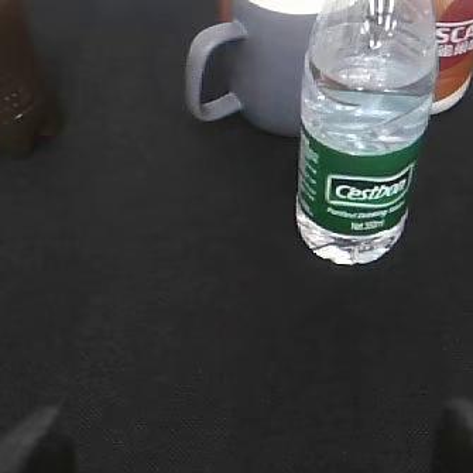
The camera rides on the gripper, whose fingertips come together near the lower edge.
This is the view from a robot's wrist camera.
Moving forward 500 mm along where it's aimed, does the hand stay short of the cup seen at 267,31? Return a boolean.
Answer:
False
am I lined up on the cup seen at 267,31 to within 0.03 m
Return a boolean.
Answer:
False
